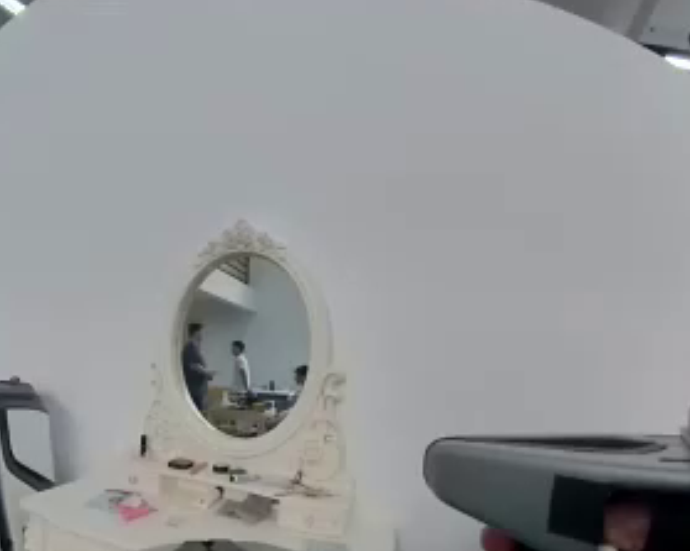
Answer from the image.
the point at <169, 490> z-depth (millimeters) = 886
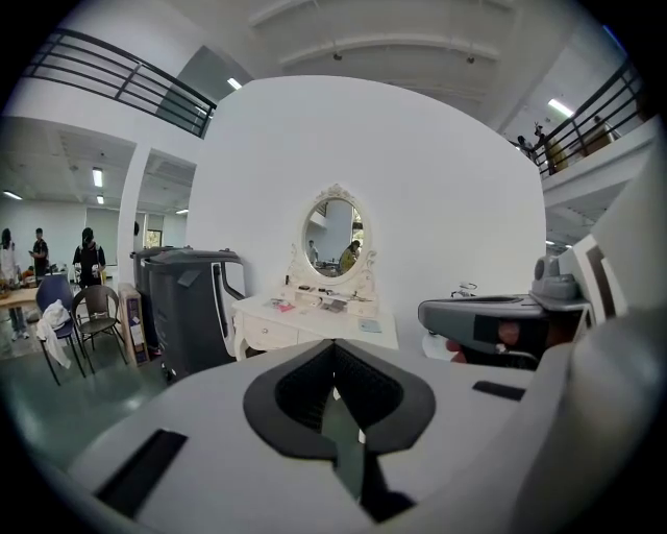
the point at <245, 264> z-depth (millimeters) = 1357
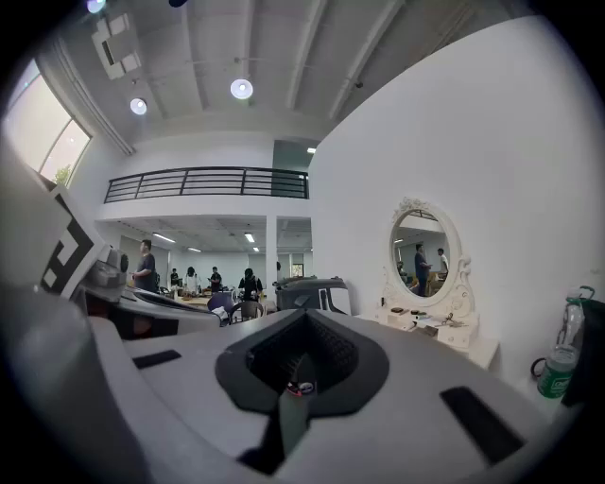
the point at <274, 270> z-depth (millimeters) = 2782
